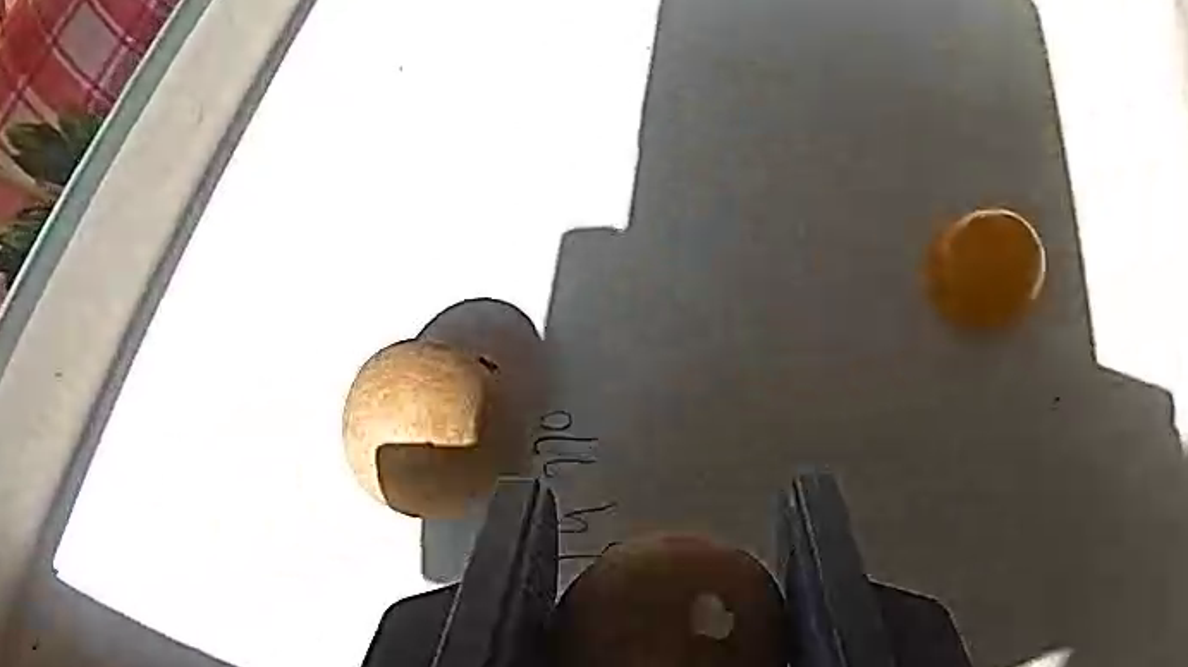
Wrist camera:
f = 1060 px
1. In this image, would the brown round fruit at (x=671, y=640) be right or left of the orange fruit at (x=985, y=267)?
left
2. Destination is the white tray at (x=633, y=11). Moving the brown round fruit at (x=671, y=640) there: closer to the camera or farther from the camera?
farther
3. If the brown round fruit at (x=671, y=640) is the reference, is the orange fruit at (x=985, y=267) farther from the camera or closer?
farther
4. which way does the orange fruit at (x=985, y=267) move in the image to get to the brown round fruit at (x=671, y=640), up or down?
down
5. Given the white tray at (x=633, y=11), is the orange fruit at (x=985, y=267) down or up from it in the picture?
down
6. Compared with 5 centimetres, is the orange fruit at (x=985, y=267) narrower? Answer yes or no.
yes
